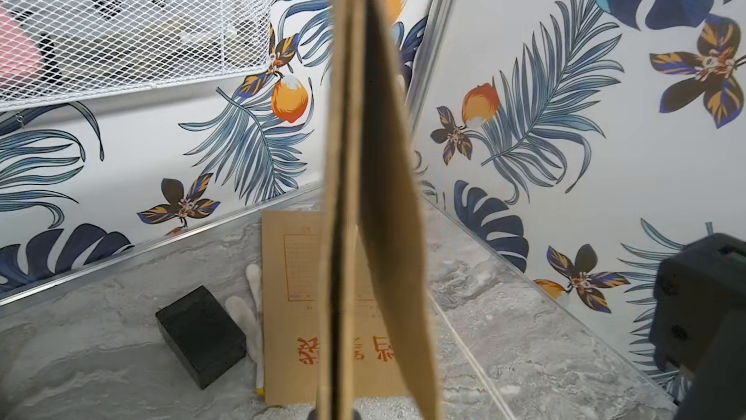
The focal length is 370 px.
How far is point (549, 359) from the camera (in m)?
0.575
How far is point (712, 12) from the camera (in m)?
0.453
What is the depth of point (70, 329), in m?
0.476
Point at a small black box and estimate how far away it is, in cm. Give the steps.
Pixel: (201, 336)
Opposite edges: (176, 300), (228, 369)
Size in pixels = sqrt((228 - 176)^2 + (369 - 300)^2) = 86 px
Actual size: about 10.8 cm
Depth = focal length * actual size / size in pixels = 370 * 10.8 / 86 = 46.5 cm
